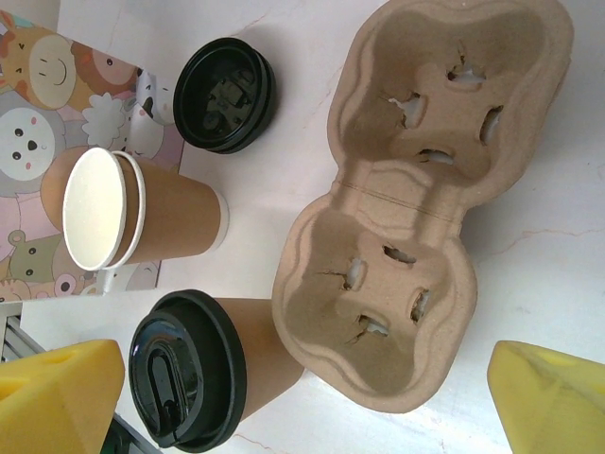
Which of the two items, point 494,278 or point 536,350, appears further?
point 494,278

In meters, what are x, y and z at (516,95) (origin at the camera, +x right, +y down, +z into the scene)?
(0.093, -0.057, 0.158)

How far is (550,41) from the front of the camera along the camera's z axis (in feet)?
0.49

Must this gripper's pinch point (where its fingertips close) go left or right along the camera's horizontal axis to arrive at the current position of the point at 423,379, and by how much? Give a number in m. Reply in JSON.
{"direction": "right", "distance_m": 0.056}

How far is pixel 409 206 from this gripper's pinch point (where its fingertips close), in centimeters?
11.1

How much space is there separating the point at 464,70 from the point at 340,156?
0.09 m

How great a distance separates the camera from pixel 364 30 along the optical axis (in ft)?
0.66

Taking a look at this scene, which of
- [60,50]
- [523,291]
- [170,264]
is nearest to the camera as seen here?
[523,291]

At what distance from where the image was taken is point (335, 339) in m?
0.22

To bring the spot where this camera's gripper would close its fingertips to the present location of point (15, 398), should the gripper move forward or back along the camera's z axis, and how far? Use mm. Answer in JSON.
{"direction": "back", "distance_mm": 30}

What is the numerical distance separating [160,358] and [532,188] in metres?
0.22

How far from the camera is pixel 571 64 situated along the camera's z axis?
0.19m

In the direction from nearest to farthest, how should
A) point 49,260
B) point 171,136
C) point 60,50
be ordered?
1. point 60,50
2. point 49,260
3. point 171,136

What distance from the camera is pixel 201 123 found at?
314mm

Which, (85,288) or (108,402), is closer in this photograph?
(108,402)

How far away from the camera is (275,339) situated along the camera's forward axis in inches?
8.93

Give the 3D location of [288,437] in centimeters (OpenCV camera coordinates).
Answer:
(-0.9, 15.7, 27.6)

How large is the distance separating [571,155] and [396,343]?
5.39 inches

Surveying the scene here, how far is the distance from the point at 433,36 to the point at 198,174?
0.781ft

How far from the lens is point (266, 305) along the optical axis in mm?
252

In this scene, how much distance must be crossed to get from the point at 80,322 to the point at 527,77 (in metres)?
0.54

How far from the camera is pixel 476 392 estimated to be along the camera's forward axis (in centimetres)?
20.3

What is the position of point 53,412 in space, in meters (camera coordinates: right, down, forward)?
(-0.047, 0.036, 0.070)

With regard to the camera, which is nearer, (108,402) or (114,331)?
(108,402)

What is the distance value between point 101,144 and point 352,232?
0.713 feet

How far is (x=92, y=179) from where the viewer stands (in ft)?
0.87

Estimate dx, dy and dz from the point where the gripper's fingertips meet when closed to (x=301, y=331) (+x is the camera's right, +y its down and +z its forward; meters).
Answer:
(-0.001, 0.029, 0.128)
